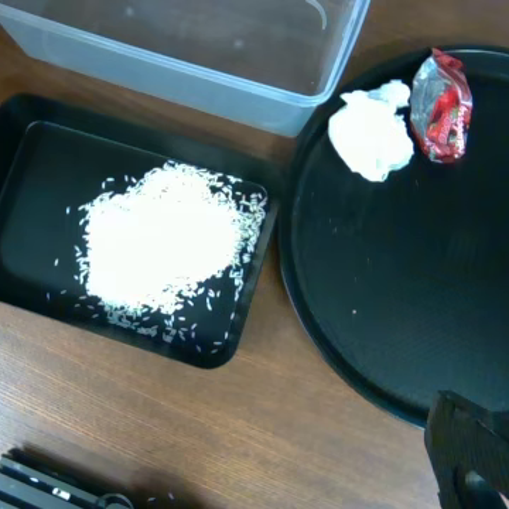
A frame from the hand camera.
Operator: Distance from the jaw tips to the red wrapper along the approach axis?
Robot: approximately 356 mm
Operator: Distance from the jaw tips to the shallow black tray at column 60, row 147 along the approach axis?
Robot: approximately 378 mm
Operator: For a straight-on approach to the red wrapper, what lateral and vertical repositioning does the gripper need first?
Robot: right by 206 mm, up by 22 mm
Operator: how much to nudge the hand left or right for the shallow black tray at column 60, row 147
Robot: left by 144 mm
